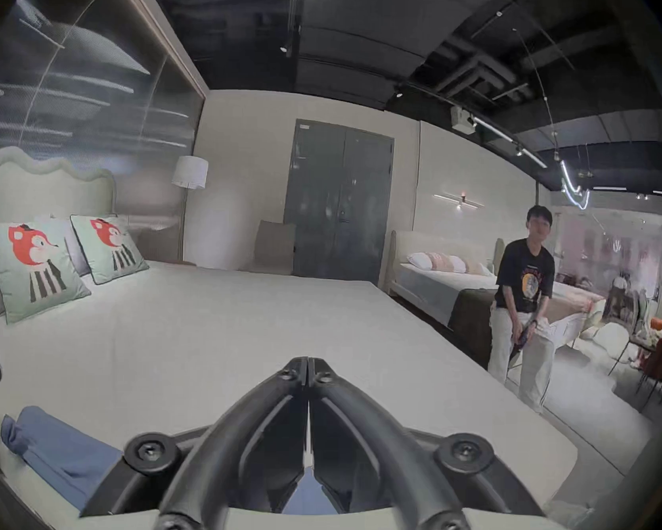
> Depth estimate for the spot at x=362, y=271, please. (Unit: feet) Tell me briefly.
Looks like 10.6 ft.
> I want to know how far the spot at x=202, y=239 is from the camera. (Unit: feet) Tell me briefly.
8.8 ft from the camera.
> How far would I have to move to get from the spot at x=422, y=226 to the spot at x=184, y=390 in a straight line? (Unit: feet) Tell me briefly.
That's roughly 11.4 ft.
